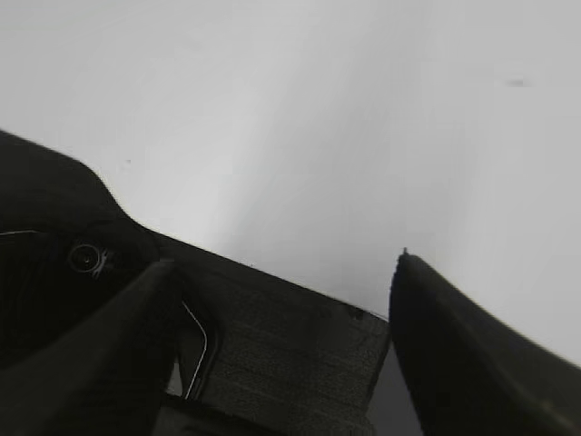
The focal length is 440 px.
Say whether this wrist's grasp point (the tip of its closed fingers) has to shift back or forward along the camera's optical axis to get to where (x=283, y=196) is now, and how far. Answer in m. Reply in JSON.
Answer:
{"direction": "forward", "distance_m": 0.167}

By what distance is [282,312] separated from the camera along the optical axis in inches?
44.06

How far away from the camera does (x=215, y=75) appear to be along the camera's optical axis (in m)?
0.294

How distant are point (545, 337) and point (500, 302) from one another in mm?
37

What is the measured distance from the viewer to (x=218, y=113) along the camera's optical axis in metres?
0.291

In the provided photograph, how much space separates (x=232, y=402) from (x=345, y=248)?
94.8 centimetres

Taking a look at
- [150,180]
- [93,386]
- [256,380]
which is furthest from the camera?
[256,380]

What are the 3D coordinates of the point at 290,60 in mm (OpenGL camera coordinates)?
(-1, 94, -297)

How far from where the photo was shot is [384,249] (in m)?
0.288

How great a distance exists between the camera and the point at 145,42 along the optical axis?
294 millimetres

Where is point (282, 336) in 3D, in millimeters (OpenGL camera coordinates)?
(-24, -337, -1115)

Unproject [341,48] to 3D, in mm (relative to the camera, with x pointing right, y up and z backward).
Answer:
(33, 103, -300)

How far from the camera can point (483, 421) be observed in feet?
0.236

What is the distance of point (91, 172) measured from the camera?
28.3 cm

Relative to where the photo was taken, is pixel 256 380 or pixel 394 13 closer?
pixel 394 13

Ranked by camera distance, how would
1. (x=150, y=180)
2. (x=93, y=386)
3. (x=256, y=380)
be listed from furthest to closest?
(x=256, y=380), (x=150, y=180), (x=93, y=386)

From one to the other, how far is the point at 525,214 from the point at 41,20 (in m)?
0.341

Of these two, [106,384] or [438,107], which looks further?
[438,107]

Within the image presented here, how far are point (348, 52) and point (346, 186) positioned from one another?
0.298 feet

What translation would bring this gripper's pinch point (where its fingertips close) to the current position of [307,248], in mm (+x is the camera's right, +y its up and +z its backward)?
(11, -5, -165)

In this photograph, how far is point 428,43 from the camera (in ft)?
0.996

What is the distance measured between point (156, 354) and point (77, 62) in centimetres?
25.2

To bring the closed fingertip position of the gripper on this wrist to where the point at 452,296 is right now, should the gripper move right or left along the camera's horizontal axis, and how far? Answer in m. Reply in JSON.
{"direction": "right", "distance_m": 0.035}

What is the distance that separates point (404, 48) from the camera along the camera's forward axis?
0.991 feet

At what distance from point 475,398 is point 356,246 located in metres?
0.213

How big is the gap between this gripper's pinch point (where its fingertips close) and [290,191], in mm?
171

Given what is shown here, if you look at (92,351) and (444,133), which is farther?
(444,133)
